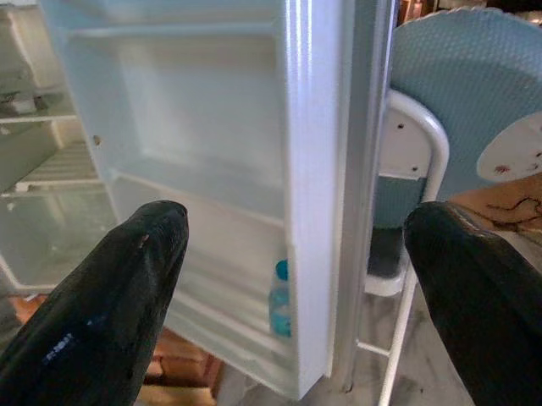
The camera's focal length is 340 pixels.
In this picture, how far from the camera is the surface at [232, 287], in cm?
~59.5 cm
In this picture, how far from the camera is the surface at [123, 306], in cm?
~6.2 cm
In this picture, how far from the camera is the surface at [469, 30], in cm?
~38.4 cm
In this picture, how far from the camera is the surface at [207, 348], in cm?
~59.0 cm
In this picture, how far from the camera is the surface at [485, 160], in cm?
~48.2 cm
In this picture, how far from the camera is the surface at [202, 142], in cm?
~45.6 cm
